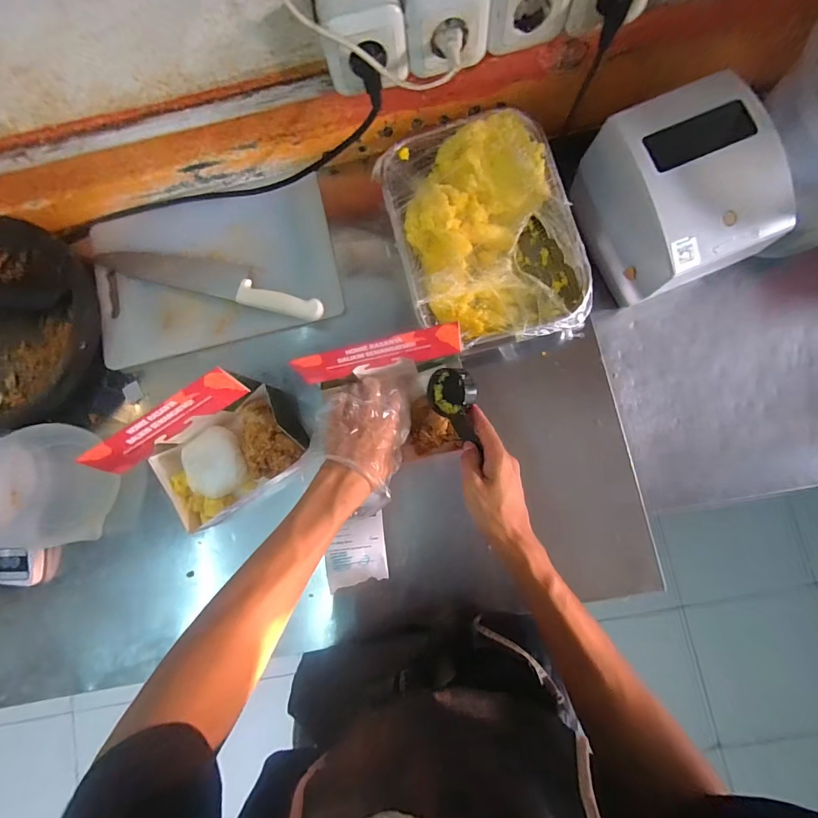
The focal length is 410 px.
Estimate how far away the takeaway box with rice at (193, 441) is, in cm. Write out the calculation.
Endpoints: (78, 461), (309, 439)
Real span ≈ 28.1 cm
Apparent span = √((309 − 78)² + (461 − 439)²) = 232 px
Depth = focal length × real span / apparent span = 410 × 28.1 / 232 = 49.7 cm
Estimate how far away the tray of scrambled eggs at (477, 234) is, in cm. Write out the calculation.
Endpoints: (454, 122), (517, 341)
Real span ≈ 30.0 cm
Apparent span = √((517 − 454)² + (341 − 122)²) = 228 px
Depth = focal length × real span / apparent span = 410 × 30.0 / 228 = 53.9 cm
